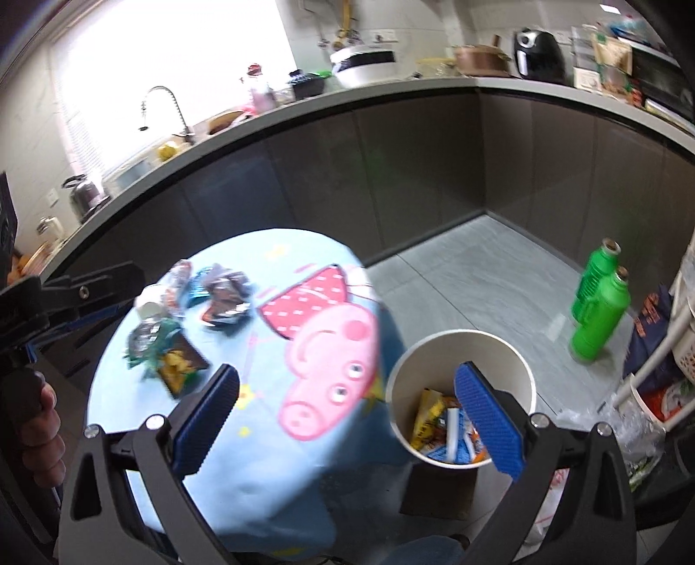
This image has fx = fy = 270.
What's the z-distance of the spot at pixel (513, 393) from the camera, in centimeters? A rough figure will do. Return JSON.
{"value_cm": 31}
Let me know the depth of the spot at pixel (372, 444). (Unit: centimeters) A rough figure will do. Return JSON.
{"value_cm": 24}
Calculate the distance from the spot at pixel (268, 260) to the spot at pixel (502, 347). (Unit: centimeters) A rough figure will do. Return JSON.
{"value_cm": 39}
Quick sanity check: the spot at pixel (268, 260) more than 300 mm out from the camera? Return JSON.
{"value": true}
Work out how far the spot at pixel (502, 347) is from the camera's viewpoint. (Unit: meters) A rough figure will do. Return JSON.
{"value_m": 0.32}
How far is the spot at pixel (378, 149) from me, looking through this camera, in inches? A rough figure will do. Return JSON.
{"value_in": 38}
